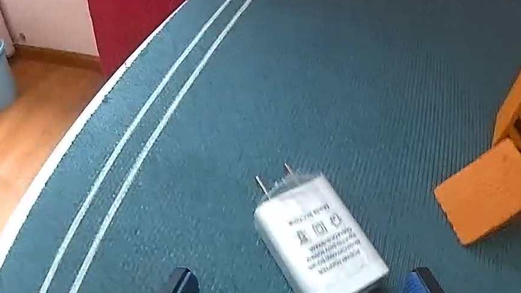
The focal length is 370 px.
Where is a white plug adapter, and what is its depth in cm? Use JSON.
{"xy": [321, 246], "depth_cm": 11.9}
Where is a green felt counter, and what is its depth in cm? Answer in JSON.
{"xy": [362, 43], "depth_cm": 22.0}
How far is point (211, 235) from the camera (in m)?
0.14
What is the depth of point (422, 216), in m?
0.15
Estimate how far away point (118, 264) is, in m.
0.13
